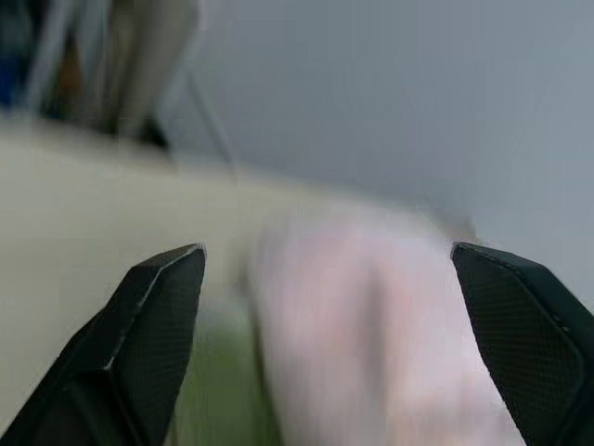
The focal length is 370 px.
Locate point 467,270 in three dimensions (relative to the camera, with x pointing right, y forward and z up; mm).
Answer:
(45, 98, -12)

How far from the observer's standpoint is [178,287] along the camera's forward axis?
83mm

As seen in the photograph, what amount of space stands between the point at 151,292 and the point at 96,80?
0.998 metres

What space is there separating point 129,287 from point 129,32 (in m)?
0.973

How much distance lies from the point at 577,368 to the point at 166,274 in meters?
0.077

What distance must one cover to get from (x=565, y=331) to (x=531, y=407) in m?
0.019

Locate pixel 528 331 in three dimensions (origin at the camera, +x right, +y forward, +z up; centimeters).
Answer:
(4.4, 7.0, -2.1)

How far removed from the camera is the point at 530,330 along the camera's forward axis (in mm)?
69

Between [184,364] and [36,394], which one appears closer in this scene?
[36,394]

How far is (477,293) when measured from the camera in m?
0.091

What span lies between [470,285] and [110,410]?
0.280 ft

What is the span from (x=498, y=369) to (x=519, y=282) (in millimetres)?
23

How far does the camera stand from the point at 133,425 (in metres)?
0.061

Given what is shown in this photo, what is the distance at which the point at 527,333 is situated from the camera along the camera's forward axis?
0.070 metres

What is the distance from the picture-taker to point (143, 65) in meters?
0.857

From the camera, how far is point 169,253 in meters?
0.089

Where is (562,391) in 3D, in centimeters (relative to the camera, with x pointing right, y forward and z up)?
(4.5, 6.1, -2.8)

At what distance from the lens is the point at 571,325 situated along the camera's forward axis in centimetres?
6.1

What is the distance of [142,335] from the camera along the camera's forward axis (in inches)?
2.53
